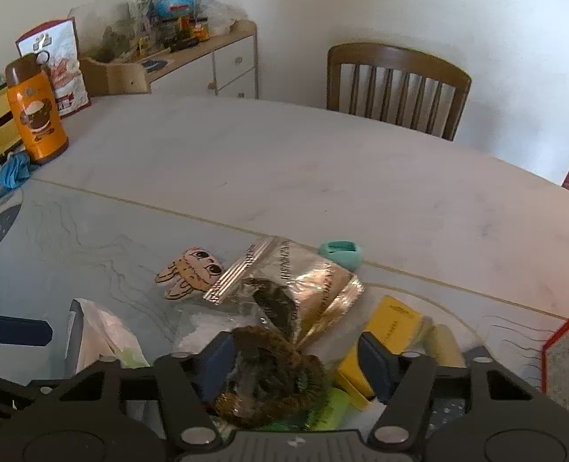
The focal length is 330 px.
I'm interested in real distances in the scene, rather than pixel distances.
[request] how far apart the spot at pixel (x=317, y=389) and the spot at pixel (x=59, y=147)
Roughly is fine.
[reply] Somewhere around 55cm.
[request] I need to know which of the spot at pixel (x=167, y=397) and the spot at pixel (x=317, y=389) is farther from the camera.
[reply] the spot at pixel (x=317, y=389)
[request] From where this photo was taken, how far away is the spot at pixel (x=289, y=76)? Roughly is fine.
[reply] It's 116cm away.
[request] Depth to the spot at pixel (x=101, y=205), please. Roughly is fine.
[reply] Depth: 36cm.
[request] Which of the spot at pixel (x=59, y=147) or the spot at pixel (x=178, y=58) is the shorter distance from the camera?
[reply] The closer one is the spot at pixel (x=59, y=147).
